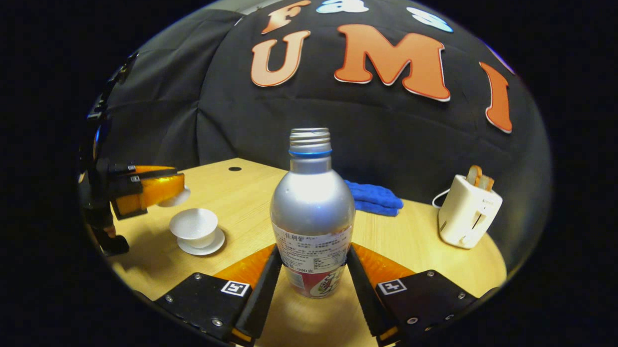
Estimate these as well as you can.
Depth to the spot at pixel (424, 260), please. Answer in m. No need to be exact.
0.19 m
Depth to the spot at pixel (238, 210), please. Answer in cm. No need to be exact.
31 cm
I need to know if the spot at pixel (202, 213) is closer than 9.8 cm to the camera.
No
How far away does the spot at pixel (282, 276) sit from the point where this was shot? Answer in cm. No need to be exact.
16 cm
